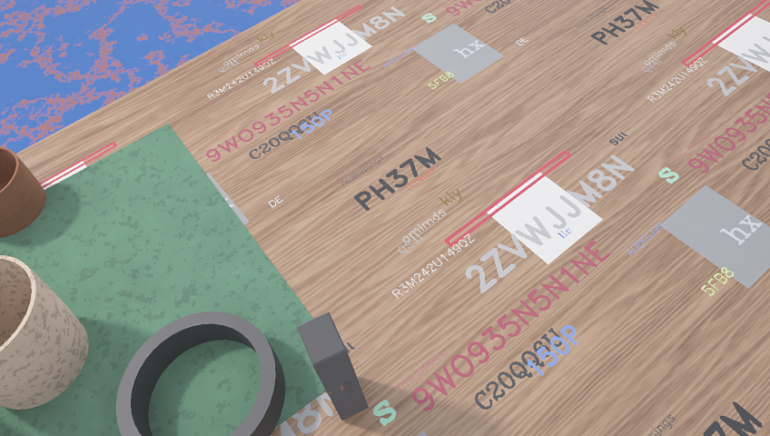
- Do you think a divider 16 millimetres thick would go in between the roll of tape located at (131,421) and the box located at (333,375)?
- Yes.
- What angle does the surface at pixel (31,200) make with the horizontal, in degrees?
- About 86°.
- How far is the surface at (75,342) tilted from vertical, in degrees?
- About 6°.
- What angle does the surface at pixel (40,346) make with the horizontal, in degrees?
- About 87°.
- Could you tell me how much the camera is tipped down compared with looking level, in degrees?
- About 54°.
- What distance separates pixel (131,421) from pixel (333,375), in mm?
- About 129 millimetres.
